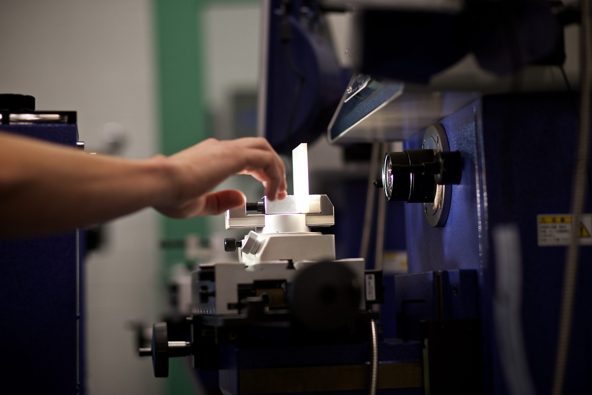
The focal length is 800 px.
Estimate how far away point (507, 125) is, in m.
0.843
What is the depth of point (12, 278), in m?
0.856
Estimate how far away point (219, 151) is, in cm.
75.5
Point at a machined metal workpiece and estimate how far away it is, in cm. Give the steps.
Position in the image: (282, 206)
Edge pixels: (224, 218), (333, 209)
Size in pixels = sqrt((333 - 224)^2 + (218 - 209)^2) = 109 px
True size ≈ 12.3 cm
Depth = focal length * true size / size in pixels = 800 * 12.3 / 109 = 90.3 cm
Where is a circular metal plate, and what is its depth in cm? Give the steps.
Position in the image: (443, 191)
Edge pixels: (436, 123), (439, 226)
Size in pixels = sqrt((439 - 436)^2 + (226 - 123)^2) = 103 px
True size ≈ 12.2 cm
Depth = focal length * true size / size in pixels = 800 * 12.2 / 103 = 94.8 cm
